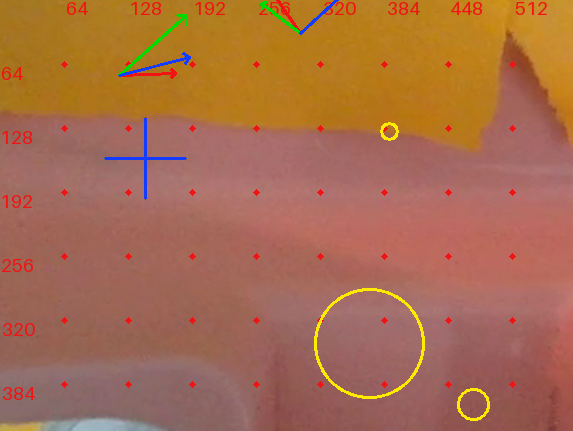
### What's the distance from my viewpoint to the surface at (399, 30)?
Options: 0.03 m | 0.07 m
0.07 m

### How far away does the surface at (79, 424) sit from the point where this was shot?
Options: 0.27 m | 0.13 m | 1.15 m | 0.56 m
0.13 m

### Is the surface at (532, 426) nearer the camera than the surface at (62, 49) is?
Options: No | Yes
Yes

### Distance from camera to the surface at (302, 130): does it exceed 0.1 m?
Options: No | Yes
No

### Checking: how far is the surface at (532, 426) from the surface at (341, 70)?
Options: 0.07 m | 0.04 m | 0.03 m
0.04 m

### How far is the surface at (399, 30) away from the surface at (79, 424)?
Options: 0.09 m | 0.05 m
0.09 m

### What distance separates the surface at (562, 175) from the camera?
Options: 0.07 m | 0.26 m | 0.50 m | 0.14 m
0.07 m

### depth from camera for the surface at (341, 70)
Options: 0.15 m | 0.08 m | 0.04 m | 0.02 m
0.08 m

